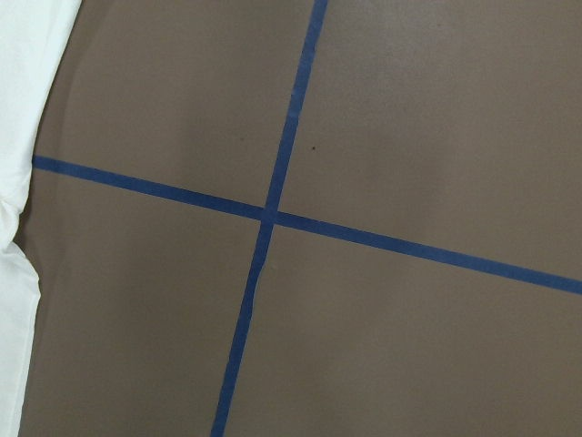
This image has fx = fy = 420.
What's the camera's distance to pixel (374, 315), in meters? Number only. 0.316
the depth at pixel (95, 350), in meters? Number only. 0.322
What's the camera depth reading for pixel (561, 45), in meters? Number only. 0.311
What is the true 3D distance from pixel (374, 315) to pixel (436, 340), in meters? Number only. 0.050
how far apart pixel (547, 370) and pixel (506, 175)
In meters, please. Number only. 0.149
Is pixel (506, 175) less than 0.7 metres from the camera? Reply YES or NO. YES
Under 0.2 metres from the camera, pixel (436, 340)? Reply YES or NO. NO
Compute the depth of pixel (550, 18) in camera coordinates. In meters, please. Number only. 0.311
